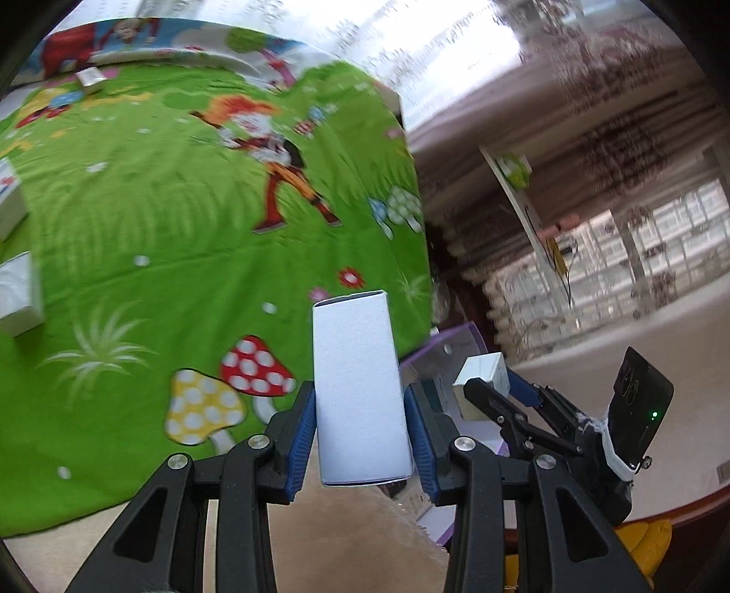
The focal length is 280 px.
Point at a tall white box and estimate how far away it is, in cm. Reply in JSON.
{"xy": [361, 365], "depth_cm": 11.1}
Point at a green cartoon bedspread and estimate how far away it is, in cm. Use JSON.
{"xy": [183, 205], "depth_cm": 20.7}
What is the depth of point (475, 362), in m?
0.22
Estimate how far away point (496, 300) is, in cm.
162.9
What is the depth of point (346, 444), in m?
0.10
